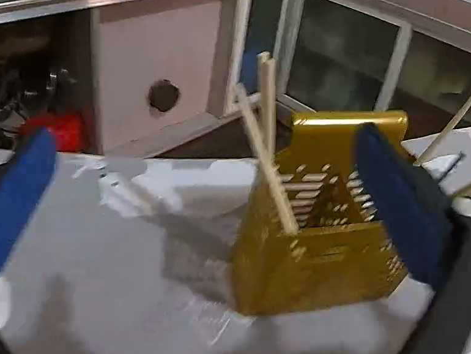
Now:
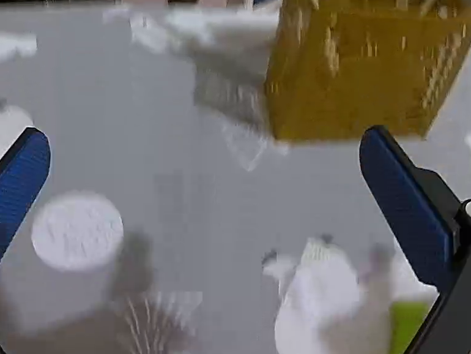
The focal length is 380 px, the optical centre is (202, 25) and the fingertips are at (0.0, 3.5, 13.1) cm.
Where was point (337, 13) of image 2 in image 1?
[298, 238]
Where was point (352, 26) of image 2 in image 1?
[314, 241]
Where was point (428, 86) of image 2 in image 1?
[390, 267]
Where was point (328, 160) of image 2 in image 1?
[290, 334]
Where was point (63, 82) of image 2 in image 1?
[36, 244]
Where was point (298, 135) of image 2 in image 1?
[262, 310]
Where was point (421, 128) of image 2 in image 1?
[385, 292]
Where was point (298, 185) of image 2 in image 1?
out of view
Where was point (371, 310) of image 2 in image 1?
out of view
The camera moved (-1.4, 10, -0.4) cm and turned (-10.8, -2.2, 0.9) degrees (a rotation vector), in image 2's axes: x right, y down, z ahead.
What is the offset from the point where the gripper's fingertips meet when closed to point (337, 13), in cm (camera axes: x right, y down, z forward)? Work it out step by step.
Match in image 1: (298, 238)
Lens distortion: too large to triangulate
Estimated depth ≈ 23.2 cm
Right of the camera ≈ 8.6 cm
Down from the camera ≈ -0.8 cm
Offset = (right, down, depth) − fingertips = (8.6, -0.8, 23.2) − (0.0, 3.5, 13.1) = (8.6, -4.3, 10.1) cm
Would closing now pinch that exact spot? no
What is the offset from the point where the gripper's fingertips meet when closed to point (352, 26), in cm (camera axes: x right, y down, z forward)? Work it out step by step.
Match in image 1: (314, 241)
Lens distortion: too large to triangulate
Estimated depth ≈ 23.7 cm
Right of the camera ≈ 9.9 cm
Down from the camera ≈ 0.0 cm
Offset = (right, down, depth) − fingertips = (9.9, 0.0, 23.7) − (0.0, 3.5, 13.1) = (9.9, -3.5, 10.6) cm
Would closing now pinch that exact spot? no
